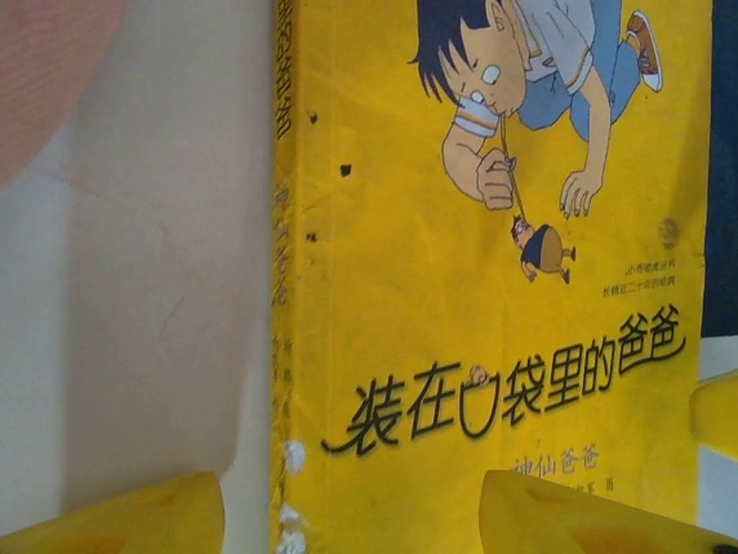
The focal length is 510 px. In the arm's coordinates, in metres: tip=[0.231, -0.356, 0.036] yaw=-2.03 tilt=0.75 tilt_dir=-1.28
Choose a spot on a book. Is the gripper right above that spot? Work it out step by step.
Book: at (484, 258)
Spot straight below the gripper: (334, 490)
Gap right in the image ≈ 0.040 m
Gap up in the image ≈ 0.047 m
Image right, in the arm's axes = (cos(yaw), sin(yaw)) = (cos(-2.03), sin(-2.03)) = (-0.443, -0.896)
Image up, in the arm's axes = (-sin(yaw), cos(yaw)) = (0.896, -0.443)
Move = gap right × image right + gap up × image up = 0.040 × (-0.443, -0.896) + 0.047 × (0.896, -0.443) = (0.024, -0.057) m
New position = tip + move = (0.231, -0.356) + (0.024, -0.057) = (0.255, -0.413) m
Distance to move = √(0.024² + (-0.057)²) = 0.062 m
Lined up (within 0.02 m)? 0.062 ≥ 0.02, so no
